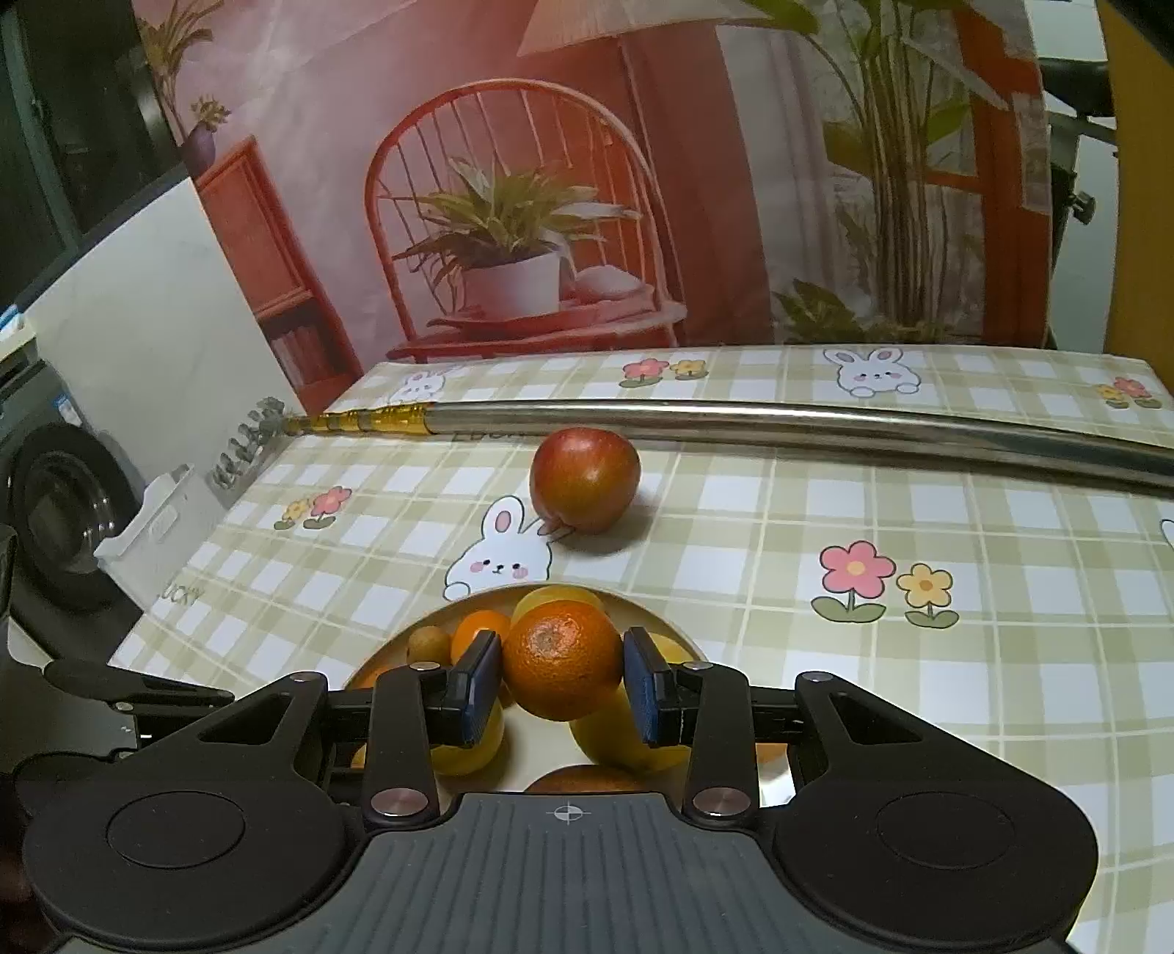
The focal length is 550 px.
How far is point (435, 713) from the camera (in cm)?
9.3
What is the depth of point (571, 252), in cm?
64.5
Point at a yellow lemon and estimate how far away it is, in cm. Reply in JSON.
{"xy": [609, 740], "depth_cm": 17.9}
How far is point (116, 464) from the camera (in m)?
1.144
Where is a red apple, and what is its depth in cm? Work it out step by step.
Location: (585, 472)
Endpoints: (532, 460), (634, 494)
Size in the image = sqrt((634 - 532)^2 + (494 - 460)^2) = 108 px
True size: about 6.3 cm
Distance from the camera = focal length * true size / size in the image = 550 * 6.3 / 108 = 32.1 cm
